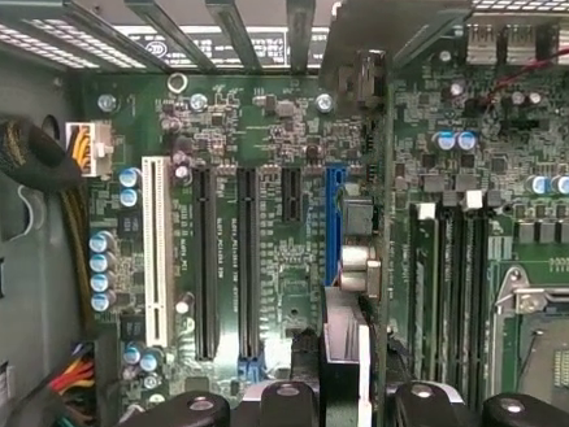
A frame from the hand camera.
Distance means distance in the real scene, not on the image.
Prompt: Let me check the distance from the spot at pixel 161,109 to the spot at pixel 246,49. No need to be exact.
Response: 67 millimetres.

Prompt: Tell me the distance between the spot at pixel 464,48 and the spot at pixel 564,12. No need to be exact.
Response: 42 millimetres.

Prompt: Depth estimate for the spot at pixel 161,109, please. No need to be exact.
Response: 238 millimetres.

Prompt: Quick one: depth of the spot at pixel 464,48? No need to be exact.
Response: 220 millimetres.

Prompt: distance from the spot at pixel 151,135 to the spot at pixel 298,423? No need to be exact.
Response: 175 millimetres.

